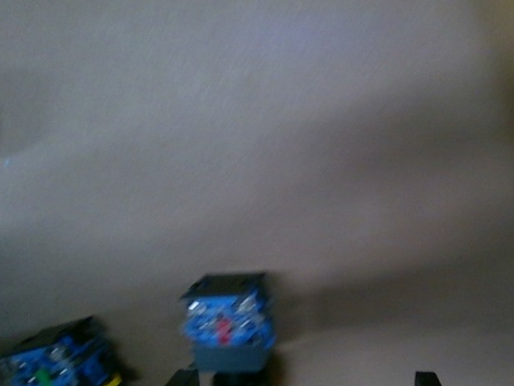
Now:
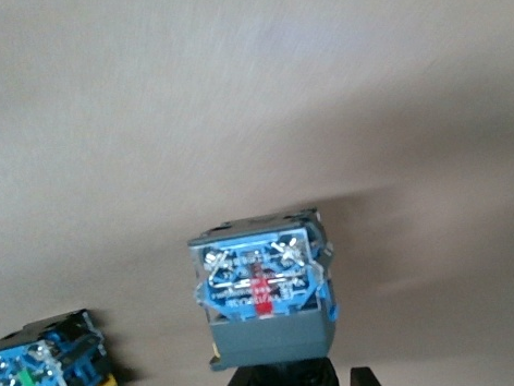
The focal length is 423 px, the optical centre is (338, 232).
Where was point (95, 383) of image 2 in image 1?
[102, 380]
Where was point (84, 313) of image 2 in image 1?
[92, 320]
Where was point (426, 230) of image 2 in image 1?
[385, 245]
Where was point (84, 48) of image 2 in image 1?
[91, 95]
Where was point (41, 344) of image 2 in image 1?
[57, 346]
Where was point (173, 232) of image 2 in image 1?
[168, 249]
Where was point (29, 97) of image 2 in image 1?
[45, 136]
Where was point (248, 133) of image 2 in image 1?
[231, 164]
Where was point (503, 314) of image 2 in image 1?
[456, 317]
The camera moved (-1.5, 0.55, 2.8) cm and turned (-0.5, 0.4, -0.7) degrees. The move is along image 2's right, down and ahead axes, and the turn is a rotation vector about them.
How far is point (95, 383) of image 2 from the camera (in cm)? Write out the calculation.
Match in image 1: (102, 380)
Lens distortion: small
Without the rotation = (102, 380) rotated by (0.5, -0.4, 0.7) degrees = (97, 374)
Shift in y = 374 − 383 = -9 px, too small to triangulate
Depth by eye ≈ 18.9 cm
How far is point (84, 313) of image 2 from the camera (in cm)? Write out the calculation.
Match in image 1: (92, 320)
Lens distortion: small
Without the rotation = (92, 320) rotated by (0.5, -0.4, 0.7) degrees = (87, 313)
Shift in x = 87 − 84 = 3 px, too small to triangulate
Depth by eye ≈ 19.6 cm
